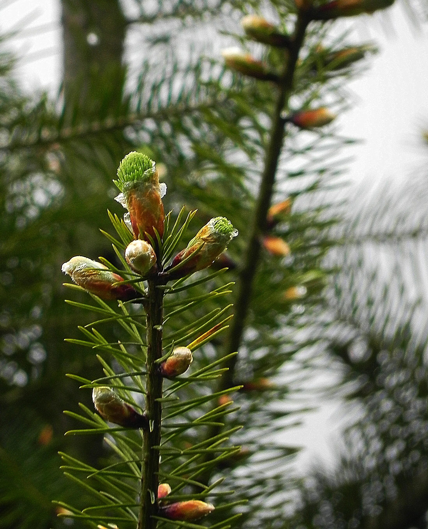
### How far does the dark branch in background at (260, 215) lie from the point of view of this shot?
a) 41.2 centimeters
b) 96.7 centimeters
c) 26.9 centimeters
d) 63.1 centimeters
a) 41.2 centimeters

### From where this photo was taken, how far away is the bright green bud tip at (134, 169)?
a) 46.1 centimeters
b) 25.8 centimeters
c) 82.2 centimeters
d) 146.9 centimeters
b) 25.8 centimeters

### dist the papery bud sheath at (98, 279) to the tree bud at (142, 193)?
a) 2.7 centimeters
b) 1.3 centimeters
a) 2.7 centimeters

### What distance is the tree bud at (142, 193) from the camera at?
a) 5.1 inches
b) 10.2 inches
b) 10.2 inches

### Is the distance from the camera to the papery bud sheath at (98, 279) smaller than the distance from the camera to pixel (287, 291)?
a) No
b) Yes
b) Yes

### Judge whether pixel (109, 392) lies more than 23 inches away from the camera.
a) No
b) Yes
a) No

